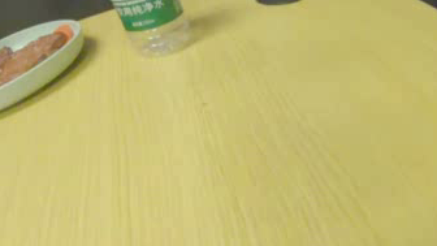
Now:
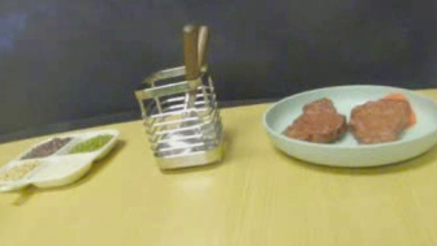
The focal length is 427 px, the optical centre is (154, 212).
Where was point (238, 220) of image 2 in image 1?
out of view
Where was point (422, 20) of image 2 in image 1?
out of view
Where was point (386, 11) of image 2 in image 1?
out of view
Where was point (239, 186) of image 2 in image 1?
out of view
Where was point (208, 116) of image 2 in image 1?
out of view
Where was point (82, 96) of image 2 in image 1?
out of view
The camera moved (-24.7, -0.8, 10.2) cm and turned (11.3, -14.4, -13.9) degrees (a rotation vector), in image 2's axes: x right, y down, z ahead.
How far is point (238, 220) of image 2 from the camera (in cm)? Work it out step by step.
Match in image 1: out of view, so can't triangulate
Depth: about 36.2 cm
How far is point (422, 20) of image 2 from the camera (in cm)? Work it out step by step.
Match in image 1: out of view, so can't triangulate
Depth: about 55.9 cm
